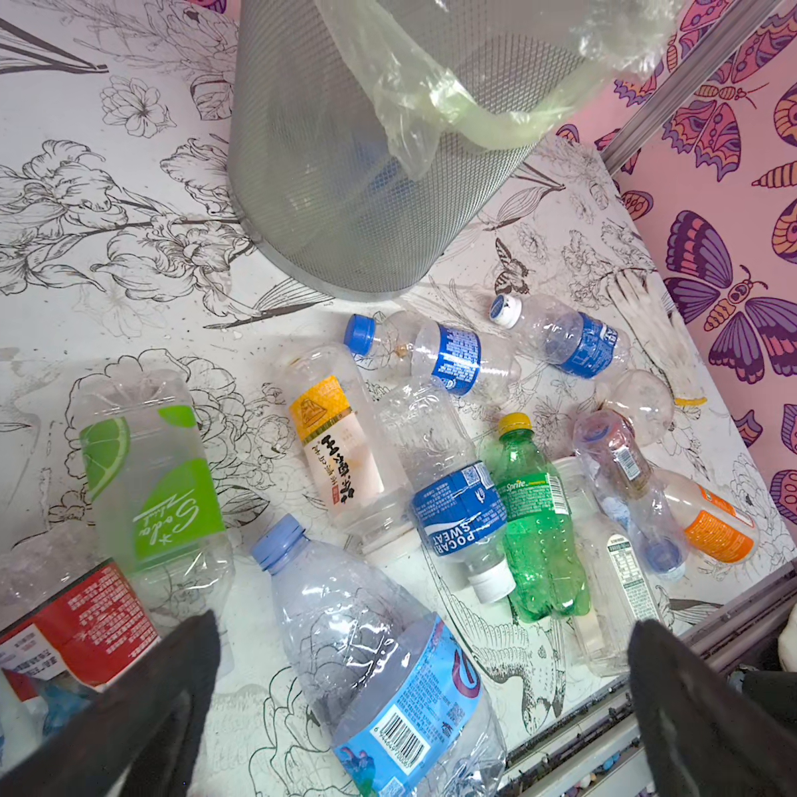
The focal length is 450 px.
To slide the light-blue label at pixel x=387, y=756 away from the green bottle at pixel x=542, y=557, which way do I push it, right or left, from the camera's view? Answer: left
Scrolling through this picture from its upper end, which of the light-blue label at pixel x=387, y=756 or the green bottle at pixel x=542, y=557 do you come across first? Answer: the green bottle
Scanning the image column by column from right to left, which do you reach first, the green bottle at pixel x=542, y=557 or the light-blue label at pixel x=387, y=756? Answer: the green bottle
